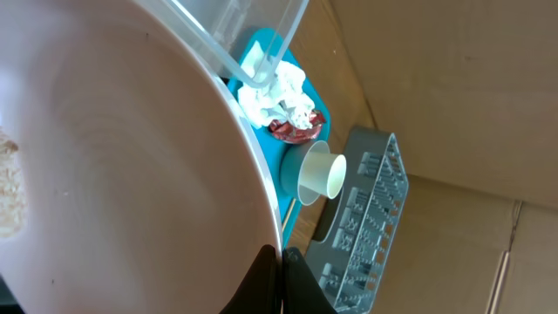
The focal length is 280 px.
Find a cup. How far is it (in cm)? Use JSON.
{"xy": [312, 168], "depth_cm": 47.3}
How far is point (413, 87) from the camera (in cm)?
65.9
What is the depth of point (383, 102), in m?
0.775
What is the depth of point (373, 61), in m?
0.630
